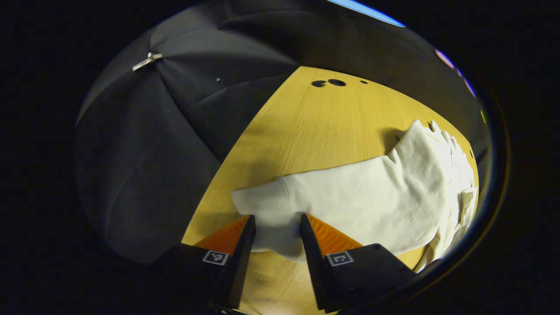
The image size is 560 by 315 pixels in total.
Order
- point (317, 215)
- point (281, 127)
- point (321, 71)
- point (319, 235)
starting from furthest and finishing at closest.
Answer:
point (321, 71) → point (281, 127) → point (317, 215) → point (319, 235)

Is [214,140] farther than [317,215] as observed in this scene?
Yes

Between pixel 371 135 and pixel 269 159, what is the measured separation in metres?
0.192

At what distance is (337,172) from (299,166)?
0.054 m

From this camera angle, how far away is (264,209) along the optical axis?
5.96 inches

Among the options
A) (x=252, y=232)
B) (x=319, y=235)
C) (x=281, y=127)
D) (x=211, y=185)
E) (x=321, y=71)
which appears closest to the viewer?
(x=319, y=235)

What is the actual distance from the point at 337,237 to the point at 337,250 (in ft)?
0.064

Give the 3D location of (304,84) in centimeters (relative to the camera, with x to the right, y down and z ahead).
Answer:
(7.0, -24.4, 33.5)

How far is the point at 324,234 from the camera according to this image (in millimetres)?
98

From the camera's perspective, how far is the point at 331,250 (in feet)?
0.238

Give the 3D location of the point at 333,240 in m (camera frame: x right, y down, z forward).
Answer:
(0.042, 0.070, 0.087)

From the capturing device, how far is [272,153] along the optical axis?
8.22 inches

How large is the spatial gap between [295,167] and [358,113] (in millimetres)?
205

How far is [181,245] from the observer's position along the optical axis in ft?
0.198

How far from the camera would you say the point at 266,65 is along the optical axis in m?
0.380

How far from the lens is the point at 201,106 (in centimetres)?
37.8

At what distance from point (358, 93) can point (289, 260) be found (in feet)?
1.447

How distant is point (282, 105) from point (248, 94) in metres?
0.244

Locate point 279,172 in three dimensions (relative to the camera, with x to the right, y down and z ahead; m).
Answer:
(0.000, 0.018, 0.189)

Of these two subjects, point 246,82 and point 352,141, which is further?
point 246,82

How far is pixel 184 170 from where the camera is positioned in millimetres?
399

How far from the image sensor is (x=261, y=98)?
0.482m

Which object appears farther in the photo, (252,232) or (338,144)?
(338,144)
